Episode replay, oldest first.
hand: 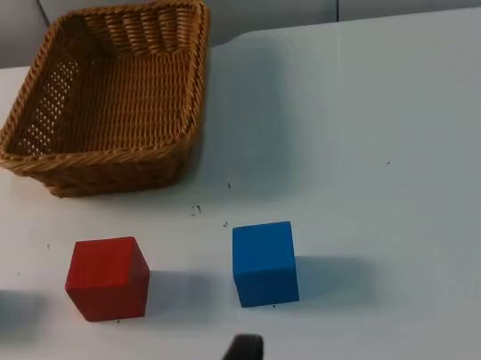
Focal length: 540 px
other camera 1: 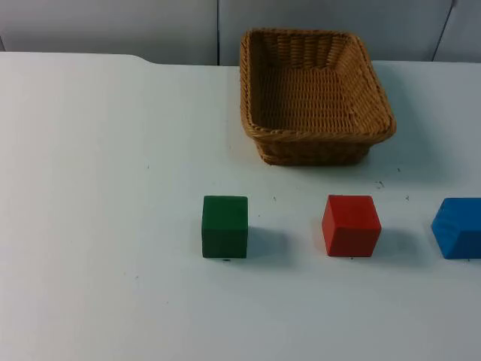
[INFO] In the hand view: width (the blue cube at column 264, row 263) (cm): 5.0
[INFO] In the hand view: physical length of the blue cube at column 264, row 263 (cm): 7.0
